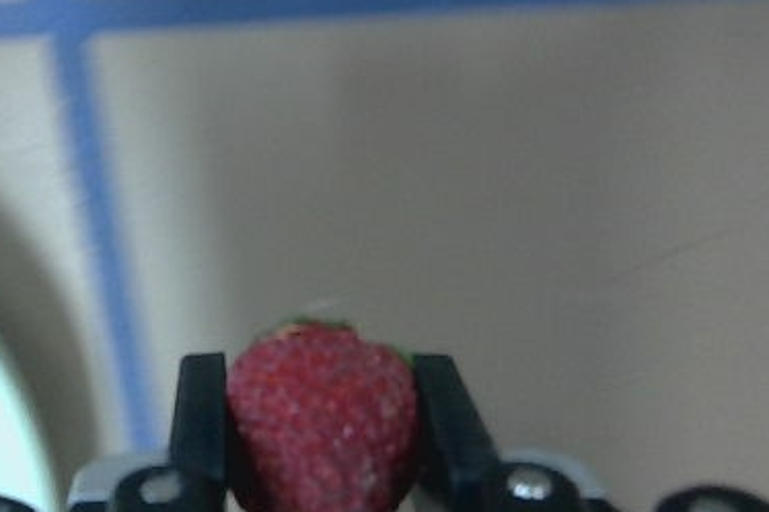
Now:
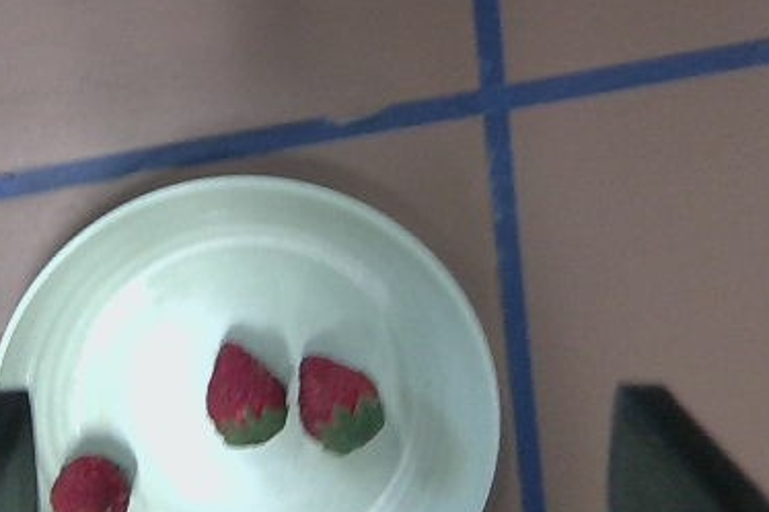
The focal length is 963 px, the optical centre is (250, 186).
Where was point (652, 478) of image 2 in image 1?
on the gripper
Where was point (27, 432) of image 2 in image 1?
on the gripper
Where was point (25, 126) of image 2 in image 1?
out of view
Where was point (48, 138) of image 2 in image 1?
out of view
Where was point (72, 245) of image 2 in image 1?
out of view
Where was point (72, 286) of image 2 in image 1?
out of view
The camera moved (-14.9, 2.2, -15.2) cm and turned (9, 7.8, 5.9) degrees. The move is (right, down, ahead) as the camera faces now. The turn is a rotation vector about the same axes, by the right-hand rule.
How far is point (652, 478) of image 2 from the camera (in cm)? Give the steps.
In image 1: it moves with the camera, so can't triangulate
Depth by eye ≈ 13.1 cm
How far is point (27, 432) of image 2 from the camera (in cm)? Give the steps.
In image 1: it moves with the camera, so can't triangulate
Depth by eye ≈ 13.9 cm
